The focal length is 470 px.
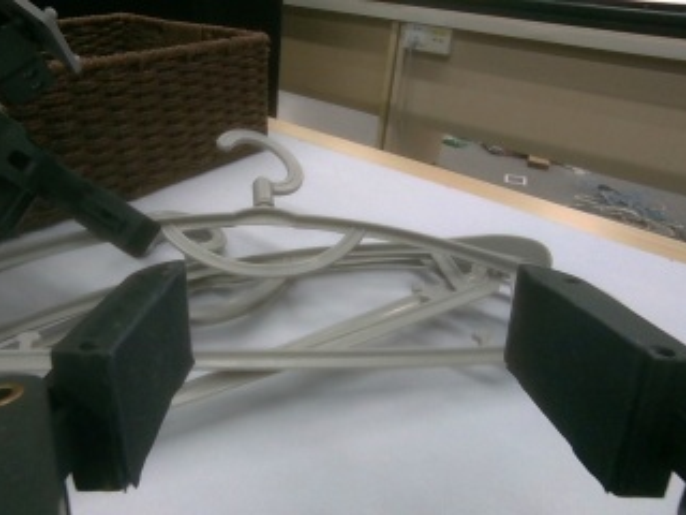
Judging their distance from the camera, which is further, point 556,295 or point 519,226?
point 519,226

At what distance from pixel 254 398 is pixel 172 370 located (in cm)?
16.2

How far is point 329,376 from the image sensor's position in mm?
259

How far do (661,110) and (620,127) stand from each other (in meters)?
0.111

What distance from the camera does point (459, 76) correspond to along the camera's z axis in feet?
5.561

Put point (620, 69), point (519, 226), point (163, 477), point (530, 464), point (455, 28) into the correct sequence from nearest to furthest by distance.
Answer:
point (163, 477) → point (530, 464) → point (519, 226) → point (620, 69) → point (455, 28)

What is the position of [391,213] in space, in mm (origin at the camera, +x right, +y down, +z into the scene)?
(43, -40, 432)

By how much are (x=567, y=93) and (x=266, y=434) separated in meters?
1.679

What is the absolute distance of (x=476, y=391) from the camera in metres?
0.261

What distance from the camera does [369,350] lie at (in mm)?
259

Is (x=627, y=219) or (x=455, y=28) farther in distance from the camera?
(x=627, y=219)

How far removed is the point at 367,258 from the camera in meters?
0.347

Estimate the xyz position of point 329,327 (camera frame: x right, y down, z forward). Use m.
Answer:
(-0.009, 0.042, 0.278)

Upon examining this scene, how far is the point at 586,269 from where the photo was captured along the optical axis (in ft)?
1.252

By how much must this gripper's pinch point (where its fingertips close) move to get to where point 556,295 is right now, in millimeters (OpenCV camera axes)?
(42, 1, -18)

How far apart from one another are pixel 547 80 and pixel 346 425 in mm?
1649

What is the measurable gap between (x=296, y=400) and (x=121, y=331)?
186 mm

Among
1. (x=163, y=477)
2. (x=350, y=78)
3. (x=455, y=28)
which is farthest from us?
(x=350, y=78)

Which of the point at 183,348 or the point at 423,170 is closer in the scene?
the point at 183,348

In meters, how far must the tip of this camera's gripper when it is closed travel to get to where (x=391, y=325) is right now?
0.171

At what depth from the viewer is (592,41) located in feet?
4.726

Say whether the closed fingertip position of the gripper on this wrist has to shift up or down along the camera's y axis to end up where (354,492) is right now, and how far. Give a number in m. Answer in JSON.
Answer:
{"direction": "down", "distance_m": 0.097}

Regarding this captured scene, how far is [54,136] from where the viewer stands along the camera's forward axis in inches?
13.37

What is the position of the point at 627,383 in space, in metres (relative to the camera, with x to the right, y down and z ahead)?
(0.045, 0.020, 0.078)

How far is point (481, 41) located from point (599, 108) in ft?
1.435

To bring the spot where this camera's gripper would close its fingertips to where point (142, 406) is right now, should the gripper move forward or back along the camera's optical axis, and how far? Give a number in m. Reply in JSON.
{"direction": "back", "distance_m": 0.039}

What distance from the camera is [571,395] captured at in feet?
0.296
